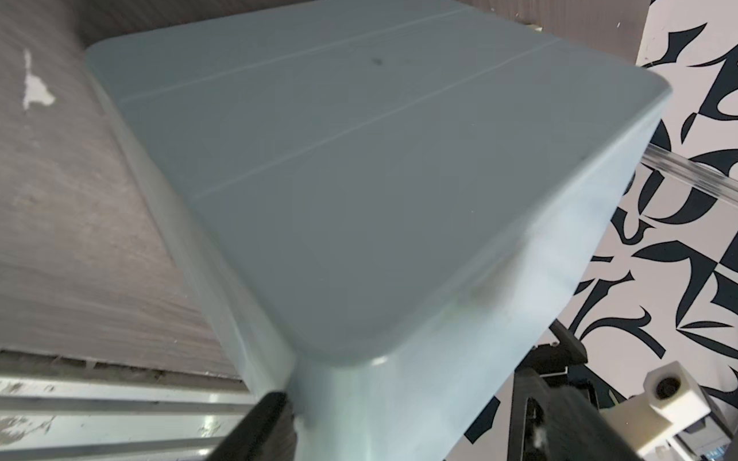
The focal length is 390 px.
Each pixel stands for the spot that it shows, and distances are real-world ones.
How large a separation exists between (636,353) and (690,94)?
49.9 cm

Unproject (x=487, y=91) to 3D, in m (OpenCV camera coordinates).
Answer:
(0.037, -0.041, 0.114)

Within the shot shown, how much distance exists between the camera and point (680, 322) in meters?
0.736

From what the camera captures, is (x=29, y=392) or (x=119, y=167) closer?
(x=119, y=167)

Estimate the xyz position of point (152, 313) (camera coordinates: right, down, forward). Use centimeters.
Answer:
(-12.0, 4.2, 23.8)

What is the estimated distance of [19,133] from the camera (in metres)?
0.156

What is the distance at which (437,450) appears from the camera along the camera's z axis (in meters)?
0.125

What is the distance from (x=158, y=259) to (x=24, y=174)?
71 millimetres

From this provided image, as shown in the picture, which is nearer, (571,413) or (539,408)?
(571,413)

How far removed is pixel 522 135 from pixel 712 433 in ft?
0.945

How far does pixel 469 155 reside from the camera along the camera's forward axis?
9.1 centimetres

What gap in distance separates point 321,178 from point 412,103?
40 mm

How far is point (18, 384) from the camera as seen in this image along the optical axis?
0.209 m

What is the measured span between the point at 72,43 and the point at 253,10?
0.232 feet

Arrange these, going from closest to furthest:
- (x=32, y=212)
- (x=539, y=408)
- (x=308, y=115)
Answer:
(x=308, y=115) → (x=32, y=212) → (x=539, y=408)

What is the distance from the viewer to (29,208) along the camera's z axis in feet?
0.563

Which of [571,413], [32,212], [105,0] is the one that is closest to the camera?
[571,413]

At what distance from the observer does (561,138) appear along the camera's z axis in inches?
3.77

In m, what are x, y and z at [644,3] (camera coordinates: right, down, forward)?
(0.416, -0.321, 0.512)

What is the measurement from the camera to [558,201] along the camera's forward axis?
3.32 inches

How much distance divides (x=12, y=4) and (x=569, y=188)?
182mm

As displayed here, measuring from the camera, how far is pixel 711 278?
719 millimetres

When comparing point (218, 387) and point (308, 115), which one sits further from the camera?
point (218, 387)
